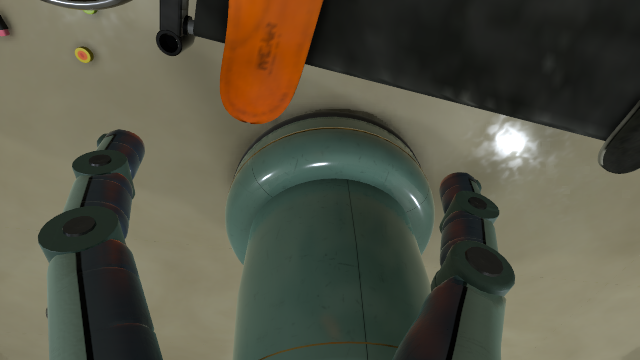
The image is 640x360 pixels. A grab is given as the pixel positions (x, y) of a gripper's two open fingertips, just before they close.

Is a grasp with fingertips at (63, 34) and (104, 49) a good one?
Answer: No

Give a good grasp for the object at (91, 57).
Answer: [[73, 40], [94, 67]]

